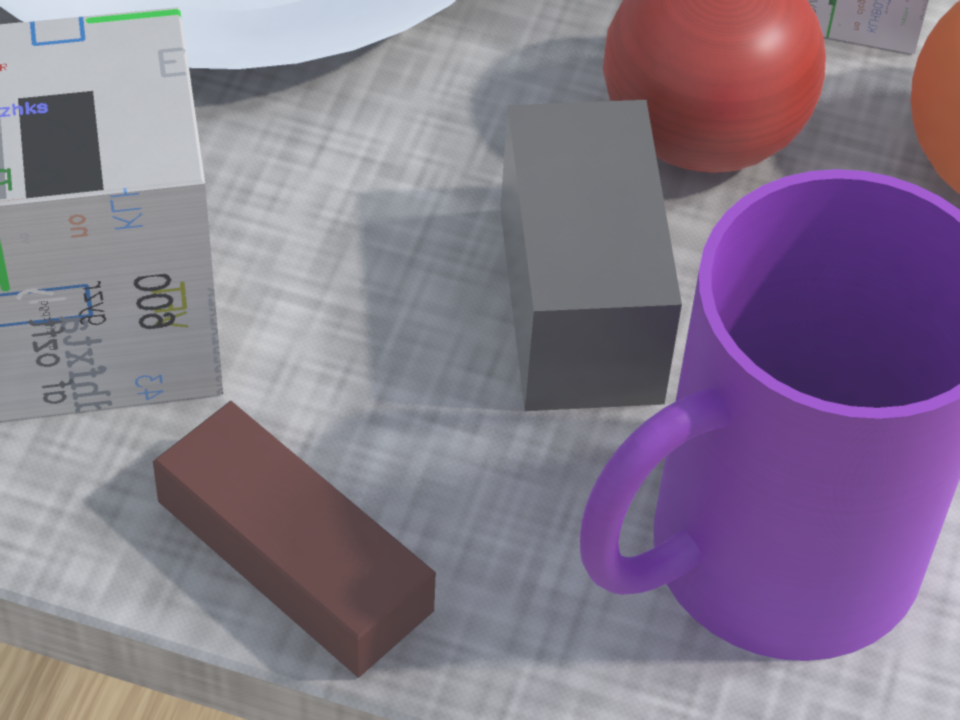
Looking through the camera, the spot at [476, 173] is about 0.732 meters away.
Seen from the camera, the block near [295, 537] lies at a depth of 0.623 meters.
Measured from the camera, the mug near [783, 467] is 0.563 meters away.
The estimated distance from the block near [295, 537] to the mug near [783, 467] is 0.138 meters.
The Euclidean distance from the spot at [476, 173] to the spot at [200, 99] measures 0.093 meters.
